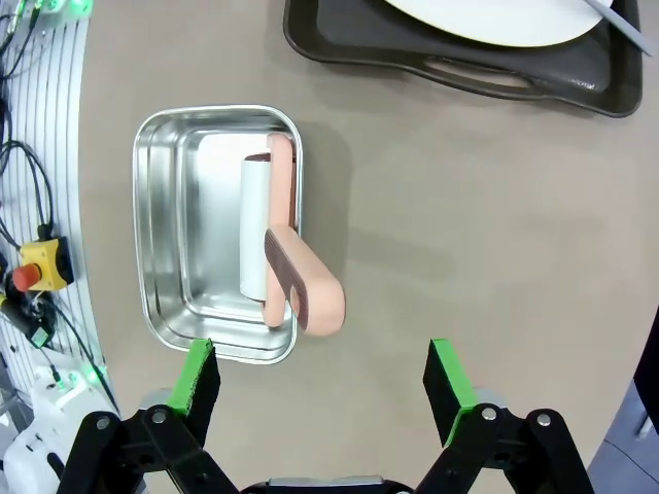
Query: What distance separates the spot at pixel (361, 334) from the camera?
Result: 31.5 cm
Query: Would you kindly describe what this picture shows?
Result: A robot gripper with green-edged fingers is above a beige table holding a metal tray with a pink-handled roller in it, with a dark tray and a white plate at the top and robot equipment at the left.
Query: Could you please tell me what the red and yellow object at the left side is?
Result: It looks like an emergency stop button, with a red knob on a yellow housing.
Query: Along the viewing direction, how far away is the steel tray seen at (165, 237)?
Result: 29.0 cm
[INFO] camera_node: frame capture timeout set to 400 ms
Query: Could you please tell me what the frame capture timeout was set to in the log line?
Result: 400 ms
Query: the depth at the spot at pixel (49, 308)?
Result: 53.6 cm
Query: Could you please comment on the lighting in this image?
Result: Bright and fairly even, with soft shadows.
